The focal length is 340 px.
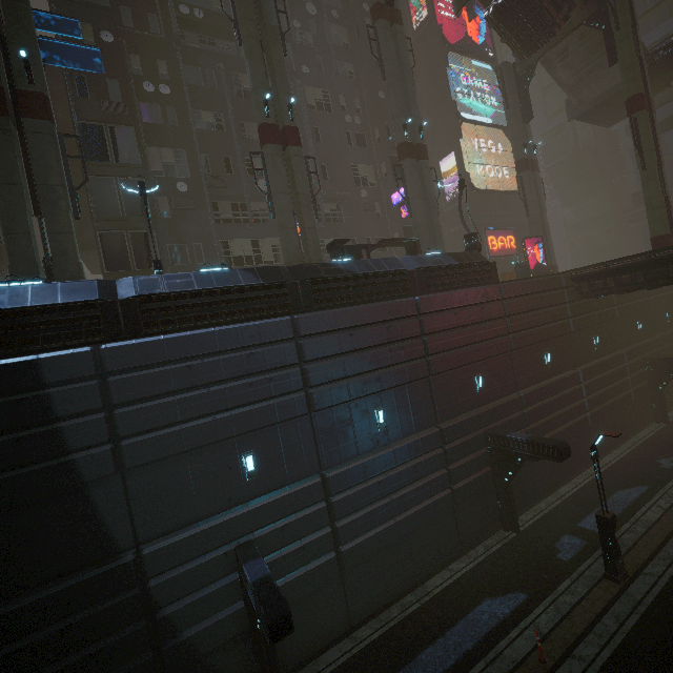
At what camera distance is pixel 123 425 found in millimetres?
9633

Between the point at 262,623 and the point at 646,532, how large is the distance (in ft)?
54.5

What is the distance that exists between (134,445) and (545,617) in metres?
14.7

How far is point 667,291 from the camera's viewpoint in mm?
28516

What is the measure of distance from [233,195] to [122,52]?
10.1m

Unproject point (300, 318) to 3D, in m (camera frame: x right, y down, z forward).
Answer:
(-1.34, -0.68, 12.45)

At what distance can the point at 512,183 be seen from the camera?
3609cm

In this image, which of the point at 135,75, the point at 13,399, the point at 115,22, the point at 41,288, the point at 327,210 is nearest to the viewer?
the point at 13,399

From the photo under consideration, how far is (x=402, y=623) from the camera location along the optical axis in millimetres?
12477

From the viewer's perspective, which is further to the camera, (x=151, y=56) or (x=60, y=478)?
(x=151, y=56)

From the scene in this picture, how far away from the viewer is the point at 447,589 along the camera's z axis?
13594 mm

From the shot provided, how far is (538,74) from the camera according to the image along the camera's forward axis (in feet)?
175

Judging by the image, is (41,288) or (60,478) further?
(41,288)

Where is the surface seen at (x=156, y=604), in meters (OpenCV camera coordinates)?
(-5.17, 7.67, 9.64)

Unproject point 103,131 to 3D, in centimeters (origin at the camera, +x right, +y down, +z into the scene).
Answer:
(-1286, -1129, 1858)

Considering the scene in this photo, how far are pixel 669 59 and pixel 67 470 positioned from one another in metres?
43.0

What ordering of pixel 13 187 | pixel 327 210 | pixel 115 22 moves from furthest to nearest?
pixel 327 210 > pixel 115 22 > pixel 13 187

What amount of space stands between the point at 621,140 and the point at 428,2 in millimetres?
33862

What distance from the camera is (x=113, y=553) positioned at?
31.0 ft

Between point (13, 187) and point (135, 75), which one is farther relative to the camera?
point (135, 75)

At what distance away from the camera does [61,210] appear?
42.5ft

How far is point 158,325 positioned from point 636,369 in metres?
30.7

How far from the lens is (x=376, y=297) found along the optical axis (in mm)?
14828
